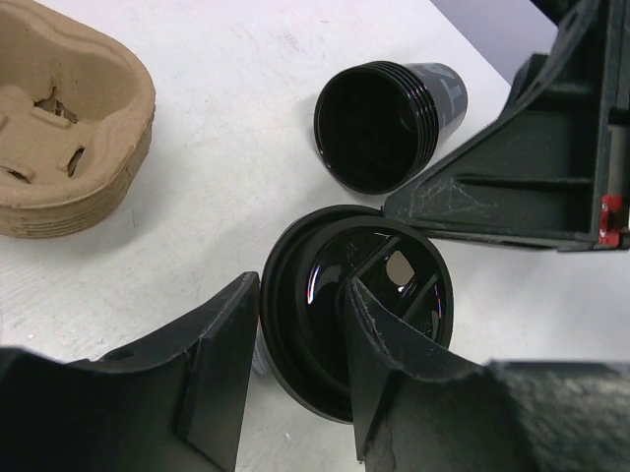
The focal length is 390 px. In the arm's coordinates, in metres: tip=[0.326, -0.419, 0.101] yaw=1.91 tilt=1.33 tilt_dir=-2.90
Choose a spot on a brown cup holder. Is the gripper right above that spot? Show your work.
Brown cup holder: at (77, 95)
Spot straight below the gripper: (300, 284)
Gap right in the image: about -0.109 m
Gap up in the image: about 0.106 m
Image right, in the arm's axes = (cos(yaw), sin(yaw)) = (cos(1.91), sin(1.91)) = (-0.333, 0.943)
Image up, in the arm's axes = (-sin(yaw), cos(yaw)) = (-0.943, -0.333)
Move = gap right * image right + gap up * image up = -0.109 * (-0.333, 0.943) + 0.106 * (-0.943, -0.333) = (-0.064, -0.138) m
New position = tip + move = (0.326, -0.419) + (-0.064, -0.138) = (0.262, -0.557) m
Distance to move = sqrt((-0.064)^2 + (-0.138)^2) = 0.152 m
Lined up (within 0.02 m)? 0.152 >= 0.02, so no
